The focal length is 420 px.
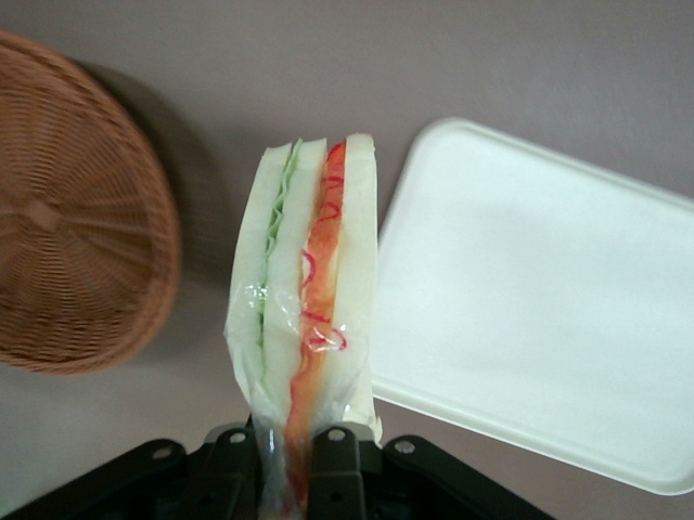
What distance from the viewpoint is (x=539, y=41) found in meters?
0.302

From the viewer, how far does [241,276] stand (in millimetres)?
144

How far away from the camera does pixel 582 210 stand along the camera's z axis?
0.336 metres

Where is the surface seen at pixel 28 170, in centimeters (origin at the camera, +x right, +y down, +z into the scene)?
(-28.5, -8.5, 37.1)

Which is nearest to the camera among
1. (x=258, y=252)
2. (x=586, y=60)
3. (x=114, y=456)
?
(x=258, y=252)

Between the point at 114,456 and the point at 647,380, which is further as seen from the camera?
the point at 114,456

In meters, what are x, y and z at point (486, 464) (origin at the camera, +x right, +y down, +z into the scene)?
(0.140, 0.204, 0.430)

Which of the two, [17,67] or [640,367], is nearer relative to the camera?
[17,67]

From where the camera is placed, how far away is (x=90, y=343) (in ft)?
1.313

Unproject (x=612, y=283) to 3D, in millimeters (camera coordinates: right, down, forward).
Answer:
(221, 15, 352)

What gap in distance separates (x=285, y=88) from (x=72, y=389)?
40.5cm

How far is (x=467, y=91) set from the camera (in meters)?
0.319

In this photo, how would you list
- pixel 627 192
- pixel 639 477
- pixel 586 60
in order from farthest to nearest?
pixel 639 477, pixel 627 192, pixel 586 60

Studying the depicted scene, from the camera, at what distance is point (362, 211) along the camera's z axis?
154 mm

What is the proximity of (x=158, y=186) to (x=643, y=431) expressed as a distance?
48.2cm

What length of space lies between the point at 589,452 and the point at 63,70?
22.19 inches

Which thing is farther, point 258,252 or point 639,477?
point 639,477

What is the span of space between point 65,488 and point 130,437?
455 millimetres

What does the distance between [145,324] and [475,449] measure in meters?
0.339

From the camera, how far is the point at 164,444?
0.108 m

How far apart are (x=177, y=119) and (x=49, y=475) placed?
0.472 m

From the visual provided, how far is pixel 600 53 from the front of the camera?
0.300 meters

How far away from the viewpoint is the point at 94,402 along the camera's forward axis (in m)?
0.470
